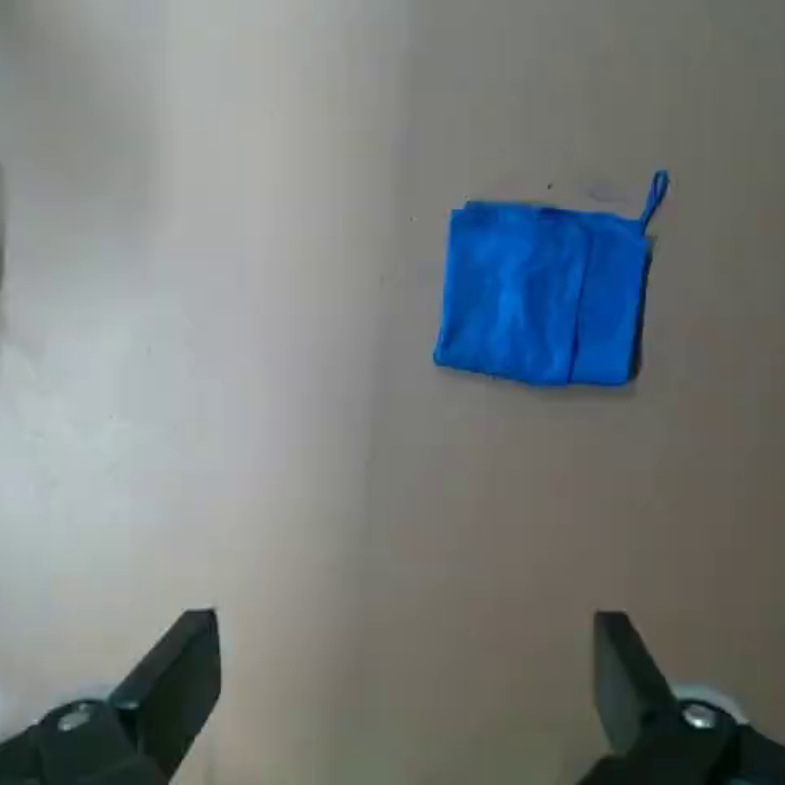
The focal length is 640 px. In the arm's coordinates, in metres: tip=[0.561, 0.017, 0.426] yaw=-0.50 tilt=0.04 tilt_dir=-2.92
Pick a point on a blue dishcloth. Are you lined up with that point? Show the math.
Blue dishcloth: at (547, 282)
Going straight down, the gripper lands at: (451, 389)
Gap right in the image ≈ 0.083 m
Gap up in the image ≈ 0.096 m
Image right, in the arm's axes = (cos(yaw), sin(yaw)) = (cos(-0.50), sin(-0.50)) = (0.878, -0.479)
Image up, in the arm's axes = (-sin(yaw), cos(yaw)) = (0.479, 0.878)
Move = gap right * image right + gap up * image up = 0.083 * (0.878, -0.479) + 0.096 * (0.479, 0.878) = (0.119, 0.045) m
Goal = tip + move = (0.561, 0.017) + (0.119, 0.045) = (0.680, 0.062) m
Distance to move = sqrt(0.119^2 + 0.045^2) = 0.127 m
Lined up (within 0.02 m)? 0.127 >= 0.02, so no
